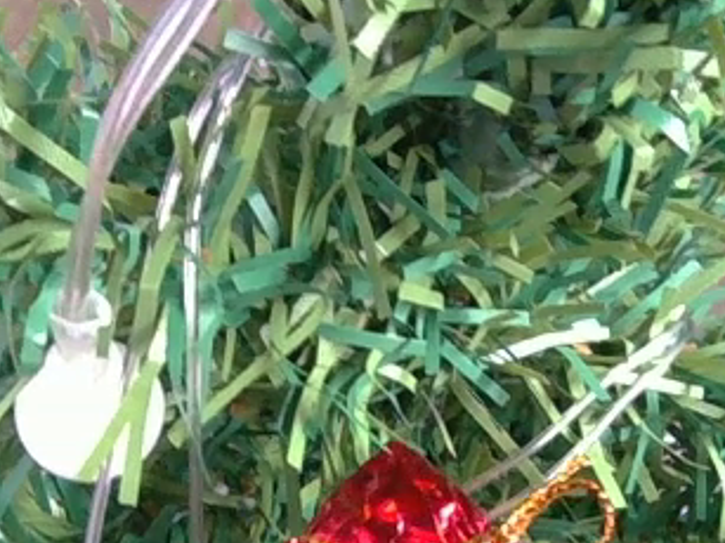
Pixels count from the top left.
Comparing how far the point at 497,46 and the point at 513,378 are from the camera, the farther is the point at 513,378.
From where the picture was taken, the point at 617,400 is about 0.122 meters away.
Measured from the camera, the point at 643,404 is 0.127 meters away.
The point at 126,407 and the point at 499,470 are 0.047 meters apart.
